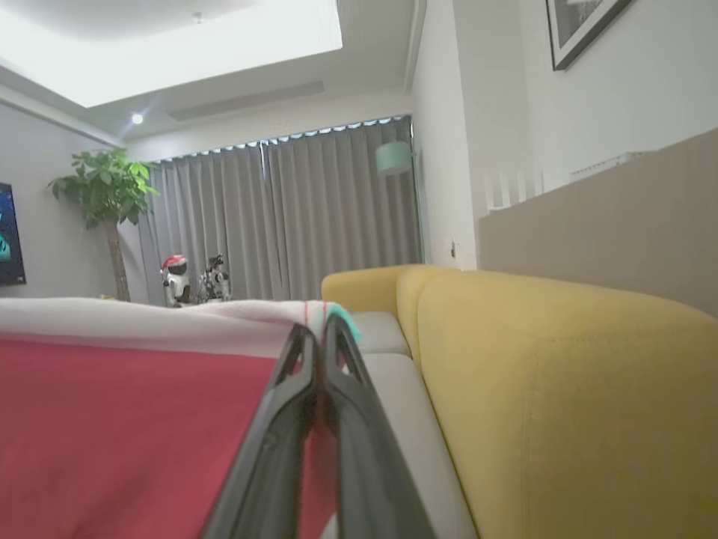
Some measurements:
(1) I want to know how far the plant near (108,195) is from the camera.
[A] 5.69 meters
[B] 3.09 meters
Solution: [B]
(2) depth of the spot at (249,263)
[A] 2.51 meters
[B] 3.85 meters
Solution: [B]
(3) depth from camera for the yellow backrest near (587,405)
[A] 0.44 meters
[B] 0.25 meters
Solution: [A]
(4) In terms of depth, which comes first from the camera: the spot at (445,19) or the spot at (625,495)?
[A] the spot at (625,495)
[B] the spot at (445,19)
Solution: [A]
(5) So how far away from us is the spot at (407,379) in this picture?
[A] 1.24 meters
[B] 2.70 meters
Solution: [A]
